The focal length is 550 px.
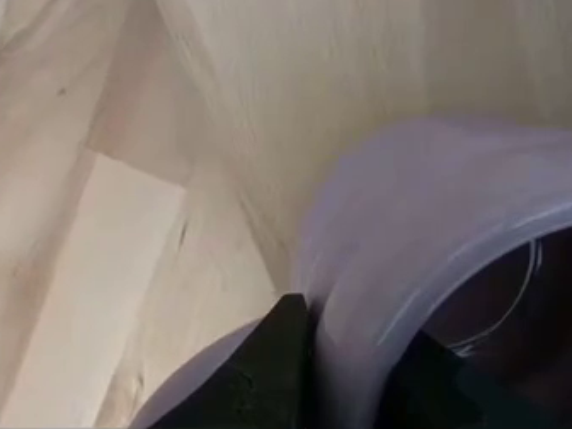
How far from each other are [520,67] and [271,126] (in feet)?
0.282

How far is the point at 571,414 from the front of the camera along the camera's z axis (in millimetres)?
135

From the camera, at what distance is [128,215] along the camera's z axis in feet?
0.795

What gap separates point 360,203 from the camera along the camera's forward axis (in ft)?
0.397

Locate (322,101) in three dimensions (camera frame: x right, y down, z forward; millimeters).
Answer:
(12, -39, 190)

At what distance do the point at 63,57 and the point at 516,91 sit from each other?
6.88 inches

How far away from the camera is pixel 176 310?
255 mm

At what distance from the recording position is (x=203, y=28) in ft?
0.599

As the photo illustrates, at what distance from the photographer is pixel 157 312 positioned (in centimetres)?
25.5

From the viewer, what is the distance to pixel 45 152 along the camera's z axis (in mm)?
234

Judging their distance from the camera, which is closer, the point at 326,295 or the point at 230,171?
the point at 326,295

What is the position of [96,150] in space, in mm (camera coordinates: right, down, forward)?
(-81, -27, 235)

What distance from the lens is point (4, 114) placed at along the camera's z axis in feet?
0.754

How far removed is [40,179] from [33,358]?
3.49 inches

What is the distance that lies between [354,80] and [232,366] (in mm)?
136

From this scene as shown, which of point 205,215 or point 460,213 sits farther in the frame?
point 205,215

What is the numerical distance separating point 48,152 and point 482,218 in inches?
7.96

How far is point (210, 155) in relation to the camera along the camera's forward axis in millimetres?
235

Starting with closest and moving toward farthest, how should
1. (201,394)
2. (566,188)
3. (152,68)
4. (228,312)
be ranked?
(201,394) → (566,188) → (152,68) → (228,312)

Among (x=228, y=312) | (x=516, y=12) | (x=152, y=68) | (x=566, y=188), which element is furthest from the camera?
(x=228, y=312)

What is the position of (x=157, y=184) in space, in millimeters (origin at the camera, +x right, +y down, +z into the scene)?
(-56, -13, 239)

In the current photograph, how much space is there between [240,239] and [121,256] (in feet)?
0.180

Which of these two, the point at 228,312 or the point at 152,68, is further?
the point at 228,312
